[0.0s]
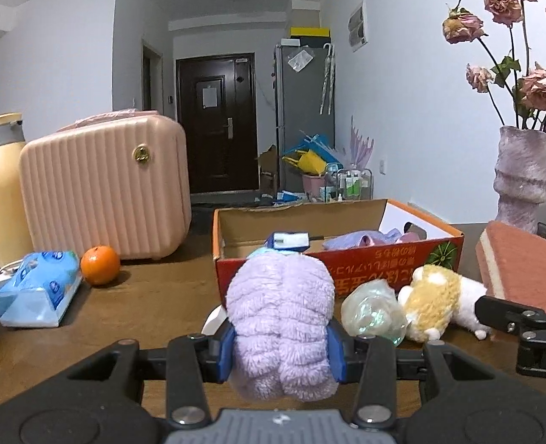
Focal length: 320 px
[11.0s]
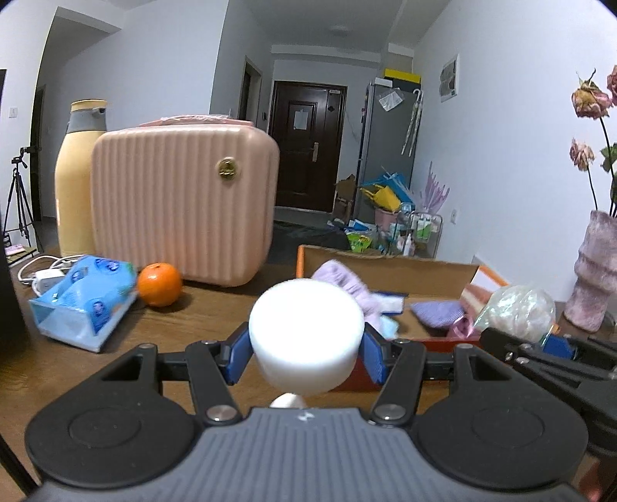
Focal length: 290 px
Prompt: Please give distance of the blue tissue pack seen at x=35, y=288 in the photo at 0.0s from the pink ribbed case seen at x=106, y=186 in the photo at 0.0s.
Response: 0.205 meters

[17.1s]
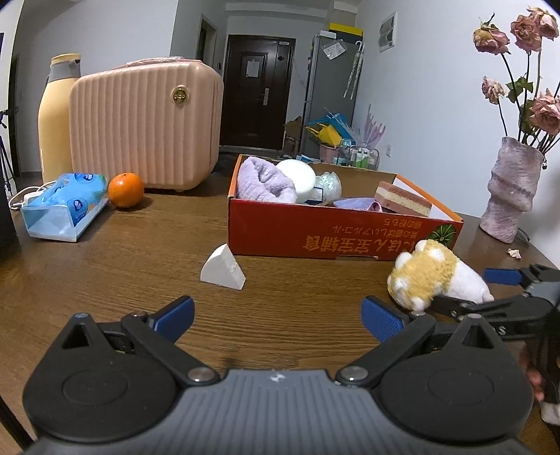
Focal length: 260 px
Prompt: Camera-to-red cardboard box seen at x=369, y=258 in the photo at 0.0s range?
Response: 0.356 meters

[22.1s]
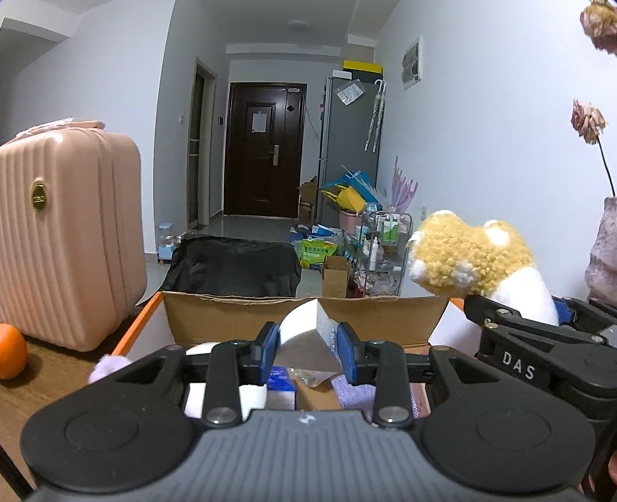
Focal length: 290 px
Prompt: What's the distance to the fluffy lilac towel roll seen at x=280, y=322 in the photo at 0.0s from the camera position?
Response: 0.127 meters

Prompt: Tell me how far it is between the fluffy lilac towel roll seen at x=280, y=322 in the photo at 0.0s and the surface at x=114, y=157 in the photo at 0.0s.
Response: 0.428 meters

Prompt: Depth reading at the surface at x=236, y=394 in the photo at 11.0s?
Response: 0.240 meters

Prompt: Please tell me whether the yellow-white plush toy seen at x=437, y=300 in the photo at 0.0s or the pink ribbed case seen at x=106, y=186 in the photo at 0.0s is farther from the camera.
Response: the pink ribbed case

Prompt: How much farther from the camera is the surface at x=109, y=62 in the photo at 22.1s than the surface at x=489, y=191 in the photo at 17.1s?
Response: 1.371 meters

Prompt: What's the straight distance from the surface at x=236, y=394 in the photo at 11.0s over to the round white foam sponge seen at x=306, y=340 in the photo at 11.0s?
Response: 0.161 meters

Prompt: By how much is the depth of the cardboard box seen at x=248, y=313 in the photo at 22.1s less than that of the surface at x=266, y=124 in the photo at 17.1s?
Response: 4.173 meters

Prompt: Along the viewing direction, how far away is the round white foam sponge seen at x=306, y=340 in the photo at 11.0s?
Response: 0.122 meters

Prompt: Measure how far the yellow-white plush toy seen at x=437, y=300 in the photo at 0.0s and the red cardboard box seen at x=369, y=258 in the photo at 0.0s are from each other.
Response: 0.104 meters

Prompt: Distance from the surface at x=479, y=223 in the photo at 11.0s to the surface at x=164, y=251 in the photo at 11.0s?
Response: 1.501 meters

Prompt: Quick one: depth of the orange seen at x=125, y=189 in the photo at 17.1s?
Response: 0.359 meters

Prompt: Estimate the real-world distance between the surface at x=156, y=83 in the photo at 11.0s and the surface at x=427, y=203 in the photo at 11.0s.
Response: 2.791 meters

